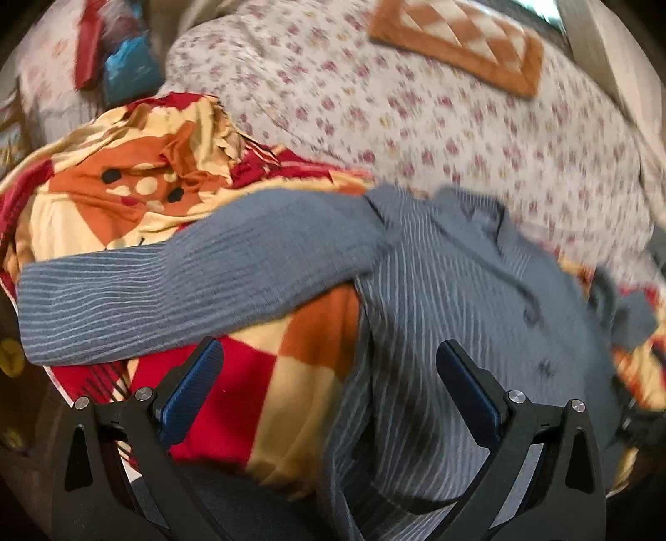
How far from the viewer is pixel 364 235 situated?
21.8 cm

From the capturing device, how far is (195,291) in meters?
0.18

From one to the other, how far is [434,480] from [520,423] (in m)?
0.10

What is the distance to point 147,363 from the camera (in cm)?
14.5

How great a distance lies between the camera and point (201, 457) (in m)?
0.11

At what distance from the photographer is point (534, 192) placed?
1.310ft

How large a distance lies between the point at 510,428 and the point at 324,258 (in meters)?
0.17

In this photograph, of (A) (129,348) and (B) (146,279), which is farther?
(B) (146,279)

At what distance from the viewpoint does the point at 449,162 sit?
1.380 ft

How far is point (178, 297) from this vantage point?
0.18 m

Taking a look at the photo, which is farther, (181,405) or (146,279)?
(146,279)

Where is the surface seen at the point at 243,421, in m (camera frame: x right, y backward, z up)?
(-0.055, -0.136, -0.095)

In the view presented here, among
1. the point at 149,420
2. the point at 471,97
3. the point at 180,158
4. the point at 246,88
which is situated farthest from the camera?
the point at 246,88

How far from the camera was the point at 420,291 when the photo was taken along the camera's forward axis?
0.22 m

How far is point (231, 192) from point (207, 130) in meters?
0.20

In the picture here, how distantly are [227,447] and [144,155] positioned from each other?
1.254ft

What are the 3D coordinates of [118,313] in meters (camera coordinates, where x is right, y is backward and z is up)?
(-0.172, -0.154, -0.033)

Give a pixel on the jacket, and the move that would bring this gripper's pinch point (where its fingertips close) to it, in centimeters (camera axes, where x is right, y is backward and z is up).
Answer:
(450,291), offset (12.0, -10.3, 1.5)
